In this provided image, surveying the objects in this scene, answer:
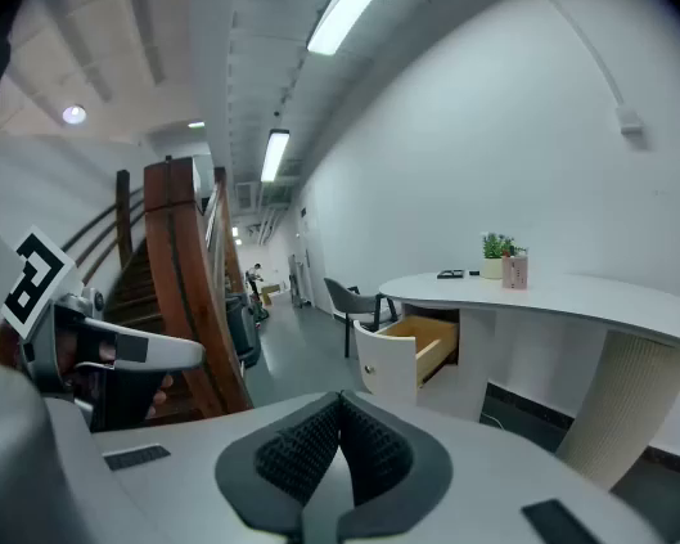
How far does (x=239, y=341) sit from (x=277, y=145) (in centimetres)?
231.1

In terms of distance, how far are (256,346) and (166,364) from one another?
2.232m

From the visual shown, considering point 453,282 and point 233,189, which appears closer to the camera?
point 453,282

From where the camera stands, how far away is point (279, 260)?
189.04 inches

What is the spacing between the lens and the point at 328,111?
2.175 metres

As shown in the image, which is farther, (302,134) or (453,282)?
(302,134)

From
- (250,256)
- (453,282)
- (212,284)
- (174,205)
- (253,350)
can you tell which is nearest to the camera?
(174,205)

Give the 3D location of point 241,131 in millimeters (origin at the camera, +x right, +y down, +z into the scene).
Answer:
(-1321, -1933, 2205)

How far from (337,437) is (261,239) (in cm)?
496.1

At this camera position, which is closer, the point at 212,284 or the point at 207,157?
the point at 212,284

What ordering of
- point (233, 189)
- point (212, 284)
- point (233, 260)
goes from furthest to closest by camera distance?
point (233, 189) → point (233, 260) → point (212, 284)

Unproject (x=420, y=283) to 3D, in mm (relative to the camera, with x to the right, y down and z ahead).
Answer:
(359, 47, 825)

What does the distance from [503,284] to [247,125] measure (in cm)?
308.2

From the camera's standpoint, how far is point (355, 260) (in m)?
2.201

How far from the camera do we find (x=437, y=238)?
3.914 feet

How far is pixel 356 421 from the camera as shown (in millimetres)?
81

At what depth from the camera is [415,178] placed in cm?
127.0

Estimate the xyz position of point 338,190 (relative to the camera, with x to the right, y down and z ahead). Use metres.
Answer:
(-0.015, -0.998, 2.326)

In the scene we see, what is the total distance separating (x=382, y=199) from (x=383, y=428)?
5.756 ft

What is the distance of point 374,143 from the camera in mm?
1585

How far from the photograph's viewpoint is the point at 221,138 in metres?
1.921

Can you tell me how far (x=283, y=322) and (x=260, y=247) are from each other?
2.144 metres

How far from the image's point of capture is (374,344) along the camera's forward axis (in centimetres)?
52.8
